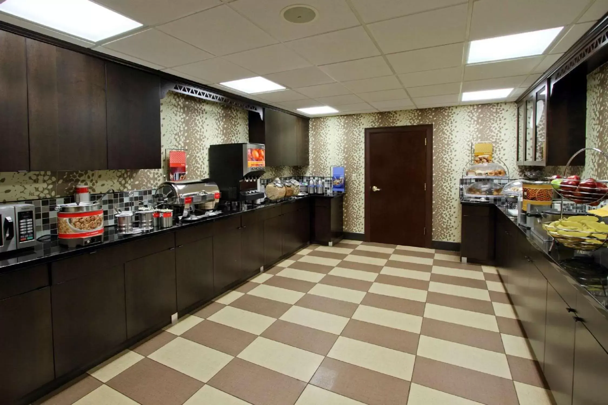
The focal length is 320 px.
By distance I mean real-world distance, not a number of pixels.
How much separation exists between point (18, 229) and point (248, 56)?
2.22m

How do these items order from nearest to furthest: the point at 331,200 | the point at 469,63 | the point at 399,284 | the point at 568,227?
the point at 568,227
the point at 469,63
the point at 399,284
the point at 331,200

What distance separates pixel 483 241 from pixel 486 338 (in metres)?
2.34

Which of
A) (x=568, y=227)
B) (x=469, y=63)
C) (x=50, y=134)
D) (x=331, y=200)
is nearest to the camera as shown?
(x=568, y=227)

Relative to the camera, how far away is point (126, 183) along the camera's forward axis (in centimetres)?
335

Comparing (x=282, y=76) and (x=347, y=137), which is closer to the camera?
(x=282, y=76)

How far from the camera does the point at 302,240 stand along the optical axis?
5.71 m

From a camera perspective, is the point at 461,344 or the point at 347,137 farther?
the point at 347,137

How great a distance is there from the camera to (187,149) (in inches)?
163

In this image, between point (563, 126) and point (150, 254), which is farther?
point (563, 126)

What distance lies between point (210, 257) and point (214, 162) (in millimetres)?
1555

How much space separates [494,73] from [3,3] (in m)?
4.25

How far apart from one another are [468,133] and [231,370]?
201 inches

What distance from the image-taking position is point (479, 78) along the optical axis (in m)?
3.72

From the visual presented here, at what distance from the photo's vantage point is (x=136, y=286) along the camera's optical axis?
8.70 ft

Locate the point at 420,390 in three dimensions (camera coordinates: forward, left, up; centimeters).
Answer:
(212, -77, -124)

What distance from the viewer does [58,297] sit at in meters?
2.12

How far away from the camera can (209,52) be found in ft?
9.32

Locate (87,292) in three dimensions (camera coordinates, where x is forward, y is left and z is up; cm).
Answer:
(229, 155, -64)

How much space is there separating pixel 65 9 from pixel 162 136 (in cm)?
174

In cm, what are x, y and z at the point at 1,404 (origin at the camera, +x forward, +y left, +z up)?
(185, 175, -117)

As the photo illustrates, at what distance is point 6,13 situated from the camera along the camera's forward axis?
6.64 feet

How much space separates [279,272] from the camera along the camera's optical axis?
179 inches
